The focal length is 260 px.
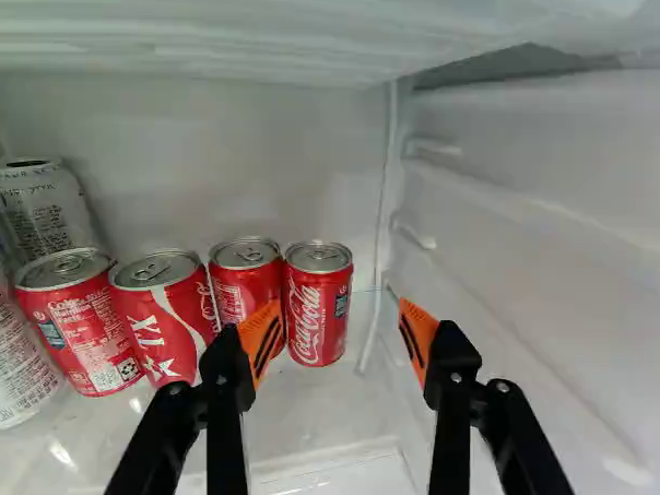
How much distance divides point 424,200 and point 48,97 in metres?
0.336

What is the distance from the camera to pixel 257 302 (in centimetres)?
20.4

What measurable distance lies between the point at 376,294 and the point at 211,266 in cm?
23.5

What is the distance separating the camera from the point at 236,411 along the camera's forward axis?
10.3 cm

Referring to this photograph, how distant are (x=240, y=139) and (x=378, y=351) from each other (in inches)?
13.11

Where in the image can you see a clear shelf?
[336,409]

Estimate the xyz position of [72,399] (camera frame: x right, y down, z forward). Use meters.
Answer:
(-0.204, 0.121, 0.201)

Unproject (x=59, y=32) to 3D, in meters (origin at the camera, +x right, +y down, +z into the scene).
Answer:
(-0.099, -0.079, 0.097)

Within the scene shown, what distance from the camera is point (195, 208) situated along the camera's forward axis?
0.274 metres

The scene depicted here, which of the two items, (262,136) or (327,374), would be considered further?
(327,374)

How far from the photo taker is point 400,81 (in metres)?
0.263

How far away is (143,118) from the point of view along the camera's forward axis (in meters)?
0.237

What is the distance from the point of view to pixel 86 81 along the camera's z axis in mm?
218

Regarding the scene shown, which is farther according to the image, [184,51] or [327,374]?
[327,374]

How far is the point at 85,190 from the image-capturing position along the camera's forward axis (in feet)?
0.814

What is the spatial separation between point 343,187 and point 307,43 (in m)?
0.191

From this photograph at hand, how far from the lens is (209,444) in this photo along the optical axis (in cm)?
9.2

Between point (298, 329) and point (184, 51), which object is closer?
point (184, 51)
